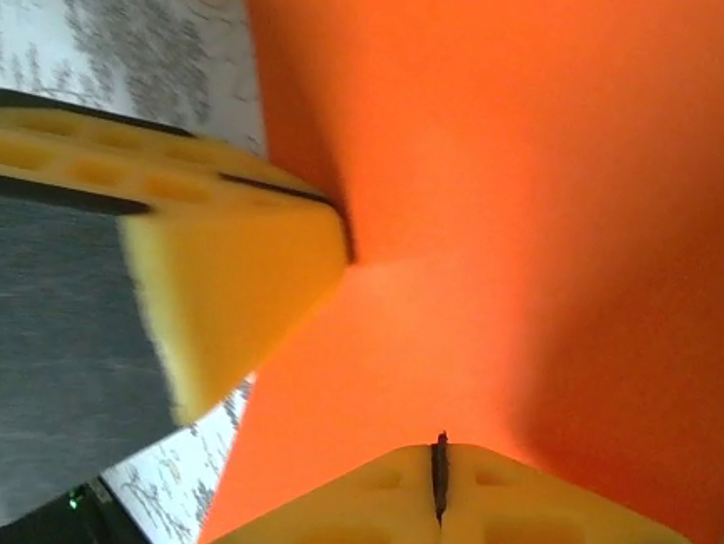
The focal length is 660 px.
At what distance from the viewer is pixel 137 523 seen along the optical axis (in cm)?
39.6

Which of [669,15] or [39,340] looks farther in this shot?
[39,340]

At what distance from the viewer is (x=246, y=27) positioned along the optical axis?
0.122 meters

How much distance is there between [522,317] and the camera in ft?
0.306

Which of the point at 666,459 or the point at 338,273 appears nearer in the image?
the point at 666,459

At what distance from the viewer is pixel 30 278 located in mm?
92

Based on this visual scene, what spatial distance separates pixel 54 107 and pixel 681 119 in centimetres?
11.1

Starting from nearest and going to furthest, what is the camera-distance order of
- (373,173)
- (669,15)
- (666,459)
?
(669,15), (666,459), (373,173)

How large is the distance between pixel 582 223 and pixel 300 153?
61mm

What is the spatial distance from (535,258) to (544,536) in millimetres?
35

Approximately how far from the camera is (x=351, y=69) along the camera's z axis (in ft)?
0.337

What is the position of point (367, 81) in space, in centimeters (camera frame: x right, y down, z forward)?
(0.1, -3.0, 10.1)

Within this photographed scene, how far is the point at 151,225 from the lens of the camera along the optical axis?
0.091 meters

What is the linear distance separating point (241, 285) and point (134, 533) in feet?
1.143

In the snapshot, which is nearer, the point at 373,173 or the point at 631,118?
the point at 631,118

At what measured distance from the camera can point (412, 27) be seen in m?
0.089

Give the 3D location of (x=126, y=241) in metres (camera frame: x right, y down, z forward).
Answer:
(-0.032, -0.004, 0.092)

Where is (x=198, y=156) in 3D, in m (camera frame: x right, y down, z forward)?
(-0.030, -0.022, 0.125)

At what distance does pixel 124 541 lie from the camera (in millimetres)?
403

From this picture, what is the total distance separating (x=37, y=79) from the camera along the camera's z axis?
9.36 inches

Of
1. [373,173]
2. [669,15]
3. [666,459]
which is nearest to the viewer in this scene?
[669,15]

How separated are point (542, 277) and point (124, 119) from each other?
3.49 inches

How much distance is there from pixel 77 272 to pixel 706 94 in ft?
0.266
